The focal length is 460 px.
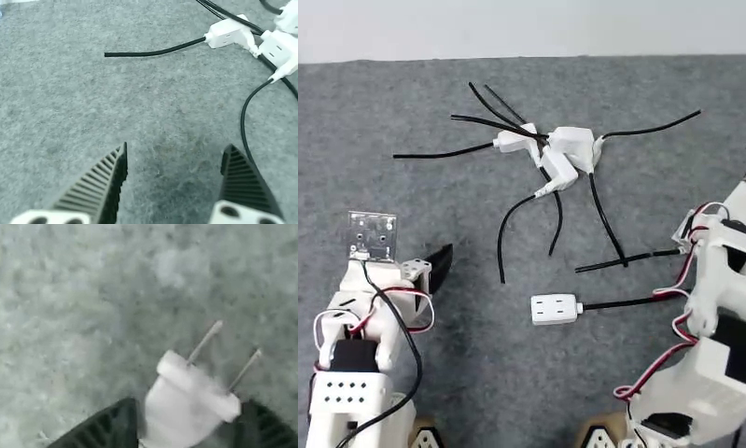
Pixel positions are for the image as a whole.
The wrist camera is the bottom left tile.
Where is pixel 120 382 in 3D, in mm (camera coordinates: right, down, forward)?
(-8, 13, 131)

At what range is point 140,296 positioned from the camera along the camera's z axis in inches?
5.08

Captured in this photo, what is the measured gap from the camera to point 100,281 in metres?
0.131

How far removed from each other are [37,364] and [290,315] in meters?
0.073

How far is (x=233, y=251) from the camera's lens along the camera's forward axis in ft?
0.406

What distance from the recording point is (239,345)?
12.4cm

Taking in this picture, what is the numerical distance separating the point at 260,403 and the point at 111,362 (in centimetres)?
4.3

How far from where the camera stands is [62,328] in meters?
0.134

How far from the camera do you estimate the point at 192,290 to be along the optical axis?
0.414 feet

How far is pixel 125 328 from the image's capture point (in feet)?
0.427

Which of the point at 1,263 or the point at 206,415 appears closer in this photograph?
the point at 206,415

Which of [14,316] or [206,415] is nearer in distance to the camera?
[206,415]

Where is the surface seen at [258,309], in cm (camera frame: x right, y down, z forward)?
(2.9, -0.7, 12.3)

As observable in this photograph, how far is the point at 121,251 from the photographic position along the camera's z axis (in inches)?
5.11

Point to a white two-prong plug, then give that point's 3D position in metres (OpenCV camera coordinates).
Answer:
(187, 390), at (0.009, 0.013, 0.112)

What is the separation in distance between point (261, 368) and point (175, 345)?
0.024m

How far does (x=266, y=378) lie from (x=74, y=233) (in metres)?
0.067
